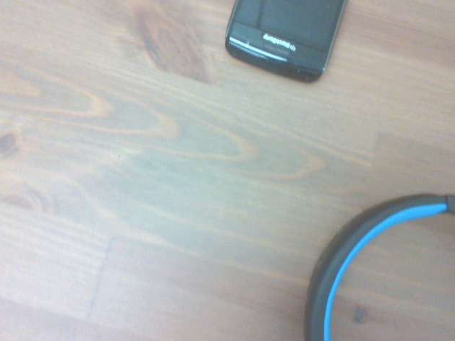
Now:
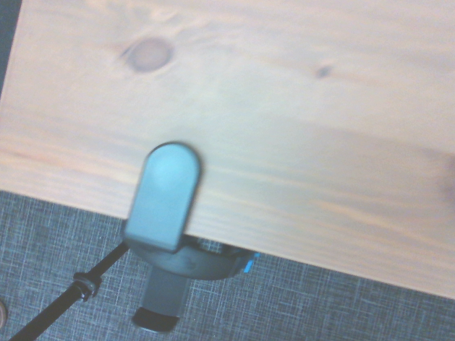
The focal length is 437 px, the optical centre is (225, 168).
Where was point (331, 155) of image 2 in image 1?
out of view
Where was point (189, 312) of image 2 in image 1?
out of view
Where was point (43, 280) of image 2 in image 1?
out of view
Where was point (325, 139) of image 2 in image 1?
out of view
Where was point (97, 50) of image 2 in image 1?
out of view
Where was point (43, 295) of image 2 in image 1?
out of view
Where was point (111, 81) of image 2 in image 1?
out of view
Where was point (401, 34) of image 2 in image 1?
out of view
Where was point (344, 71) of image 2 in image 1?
out of view
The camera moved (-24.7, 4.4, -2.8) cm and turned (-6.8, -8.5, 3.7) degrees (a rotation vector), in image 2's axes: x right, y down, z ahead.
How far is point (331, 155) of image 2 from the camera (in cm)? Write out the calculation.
In image 1: out of view, so can't triangulate
Depth ≈ 28.9 cm
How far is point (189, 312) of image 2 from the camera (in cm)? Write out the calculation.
In image 1: out of view, so can't triangulate
Depth ≈ 109.3 cm
